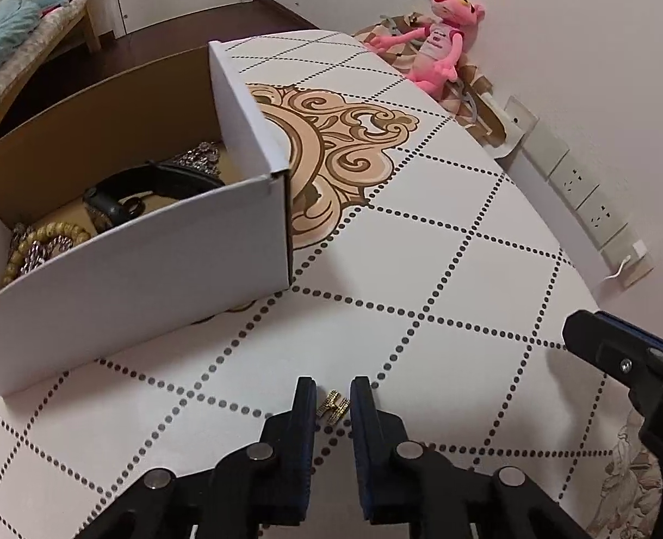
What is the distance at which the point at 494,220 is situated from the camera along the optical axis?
18.2 centimetres

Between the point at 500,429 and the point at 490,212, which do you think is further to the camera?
the point at 490,212

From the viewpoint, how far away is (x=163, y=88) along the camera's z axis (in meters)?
0.15

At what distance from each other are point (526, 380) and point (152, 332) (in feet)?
0.57

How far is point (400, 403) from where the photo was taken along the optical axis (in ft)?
0.41

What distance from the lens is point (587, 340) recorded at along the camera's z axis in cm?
10.4

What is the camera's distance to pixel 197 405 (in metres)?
0.12

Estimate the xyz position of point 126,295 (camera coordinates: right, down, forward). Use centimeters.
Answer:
(-7.0, 0.8, 9.9)

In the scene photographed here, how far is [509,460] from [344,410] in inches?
3.16

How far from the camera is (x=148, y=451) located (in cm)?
10.6

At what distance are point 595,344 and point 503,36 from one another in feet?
2.31

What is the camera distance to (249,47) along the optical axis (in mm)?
282

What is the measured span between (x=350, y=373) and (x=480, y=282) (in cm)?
8.2

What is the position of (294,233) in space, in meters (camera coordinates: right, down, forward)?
(-0.018, -0.018, 0.165)

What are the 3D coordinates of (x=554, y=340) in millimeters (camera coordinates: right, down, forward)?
(118, 35, 146)

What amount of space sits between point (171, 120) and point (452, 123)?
0.20 meters

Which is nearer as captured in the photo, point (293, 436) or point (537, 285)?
point (293, 436)

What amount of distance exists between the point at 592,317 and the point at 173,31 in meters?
2.15

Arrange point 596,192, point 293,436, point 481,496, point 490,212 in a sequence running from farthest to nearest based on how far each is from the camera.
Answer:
point 596,192, point 490,212, point 293,436, point 481,496

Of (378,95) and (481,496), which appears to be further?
(378,95)

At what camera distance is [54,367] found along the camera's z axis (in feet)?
0.36

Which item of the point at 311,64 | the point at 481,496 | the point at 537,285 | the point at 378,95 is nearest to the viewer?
the point at 481,496

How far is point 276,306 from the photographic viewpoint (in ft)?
0.47
